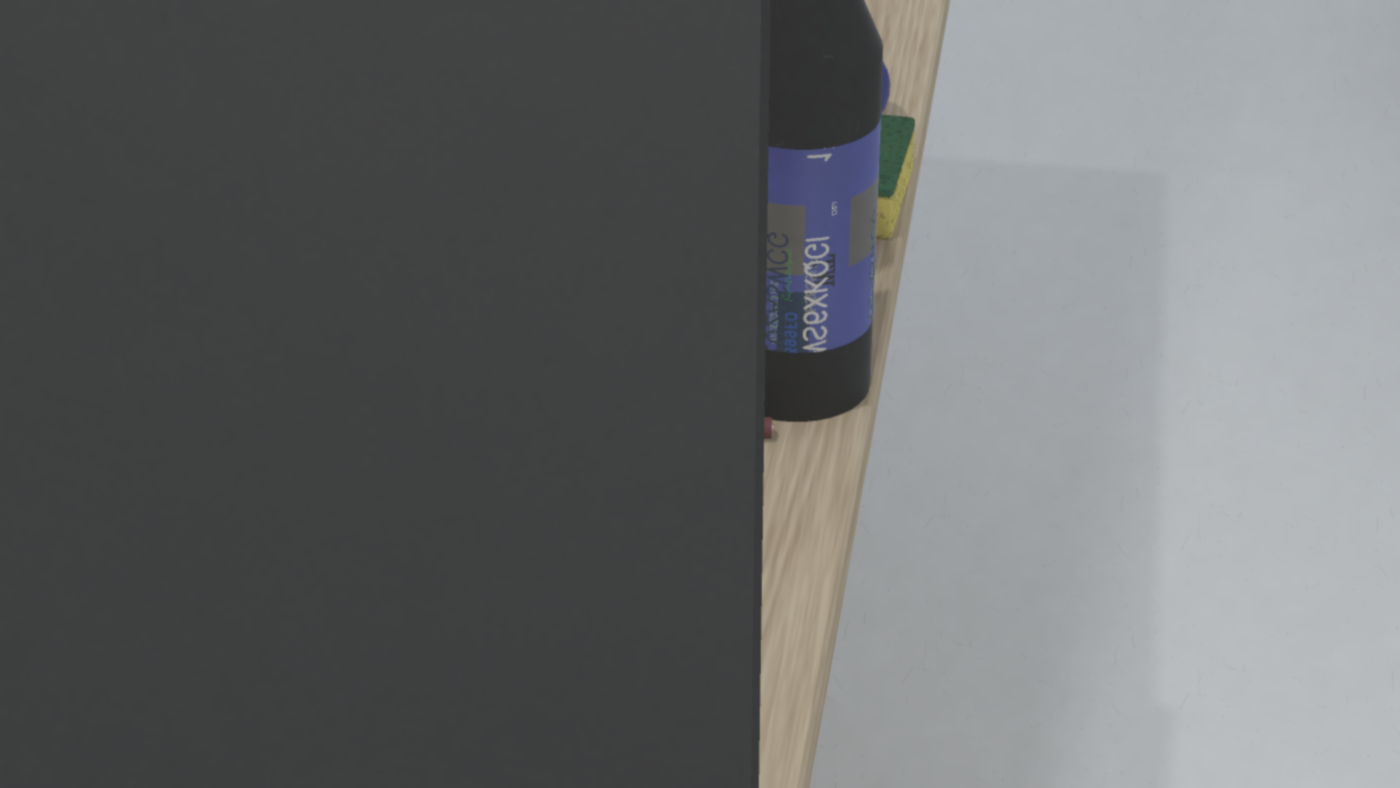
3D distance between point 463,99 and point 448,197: 2.9cm
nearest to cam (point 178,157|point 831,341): point 178,157
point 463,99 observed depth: 72.1cm
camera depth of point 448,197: 73.8cm
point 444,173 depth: 73.4cm
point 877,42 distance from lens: 130.4cm
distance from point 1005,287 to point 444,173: 200.1cm
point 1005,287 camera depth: 270.1cm
